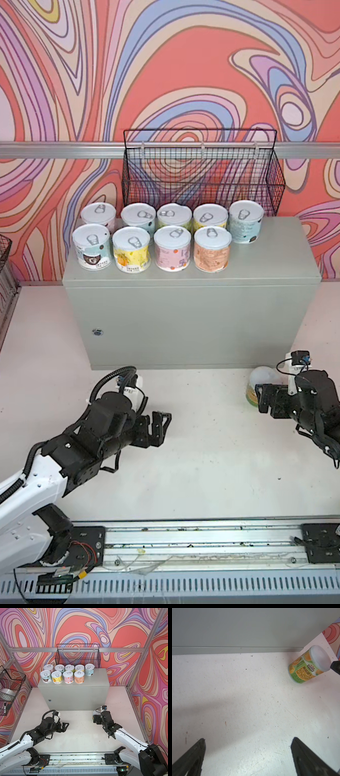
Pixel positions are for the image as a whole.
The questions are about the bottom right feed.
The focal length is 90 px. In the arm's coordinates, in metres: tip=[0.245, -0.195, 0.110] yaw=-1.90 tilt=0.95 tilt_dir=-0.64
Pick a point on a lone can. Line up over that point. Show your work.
Lone can: at (307, 666)
Going straight down, the gripper lands at: (225, 740)
Error right in the image ≈ 0.196 m
Error up in the image ≈ 0.168 m
Image right, in the arm's axes = (cos(yaw), sin(yaw)) = (cos(-1.90), sin(-1.90)) = (-0.323, -0.946)
Image up, in the arm's axes = (-sin(yaw), cos(yaw)) = (0.946, -0.323)
Move = error right × image right + error up × image up = 0.196 × (-0.323, -0.946) + 0.168 × (0.946, -0.323) = (0.096, -0.240) m
Goal = tip + move = (0.245, -0.195) + (0.096, -0.240) = (0.341, -0.435) m
Distance to move = √(0.096² + (-0.240)²) = 0.258 m
Lined up before the move (within 0.02 m)? 0.258 ≥ 0.02, so no
